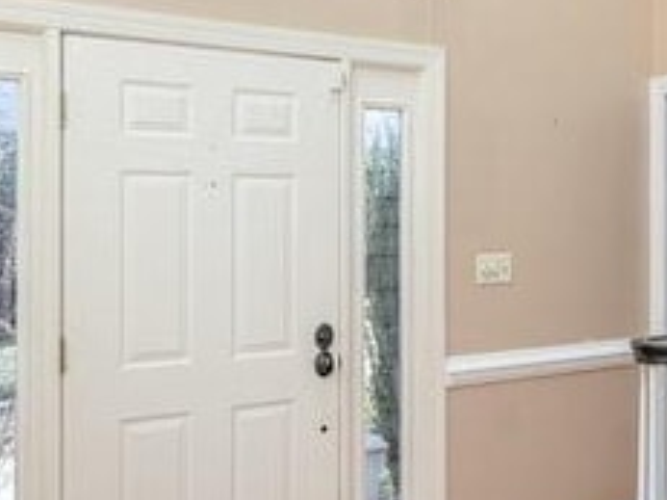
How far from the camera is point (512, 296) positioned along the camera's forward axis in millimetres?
3661

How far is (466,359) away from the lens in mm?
3574

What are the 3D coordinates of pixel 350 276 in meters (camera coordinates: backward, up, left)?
(-3.36, -0.09, -0.08)

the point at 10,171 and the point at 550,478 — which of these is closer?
the point at 10,171

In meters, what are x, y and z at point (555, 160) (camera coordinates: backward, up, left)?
(-3.72, 0.37, -0.93)

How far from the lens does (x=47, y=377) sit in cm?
298

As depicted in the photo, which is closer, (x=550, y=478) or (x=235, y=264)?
(x=235, y=264)

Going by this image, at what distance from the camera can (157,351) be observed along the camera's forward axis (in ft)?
10.2

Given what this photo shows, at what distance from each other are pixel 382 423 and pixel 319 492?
343 mm

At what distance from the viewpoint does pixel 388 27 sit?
3382 mm

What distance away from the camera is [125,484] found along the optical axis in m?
3.10

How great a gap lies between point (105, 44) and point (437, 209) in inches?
50.0

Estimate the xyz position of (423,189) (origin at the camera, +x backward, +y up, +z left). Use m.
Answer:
(-3.46, 0.23, -0.35)

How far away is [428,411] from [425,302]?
1.38ft

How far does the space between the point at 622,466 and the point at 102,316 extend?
228cm

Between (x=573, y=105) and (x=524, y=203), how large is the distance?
487 millimetres

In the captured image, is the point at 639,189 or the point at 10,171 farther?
the point at 639,189

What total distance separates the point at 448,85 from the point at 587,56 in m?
0.71

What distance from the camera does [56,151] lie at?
2958 mm

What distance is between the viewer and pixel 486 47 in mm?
3568

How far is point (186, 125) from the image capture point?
3115 mm
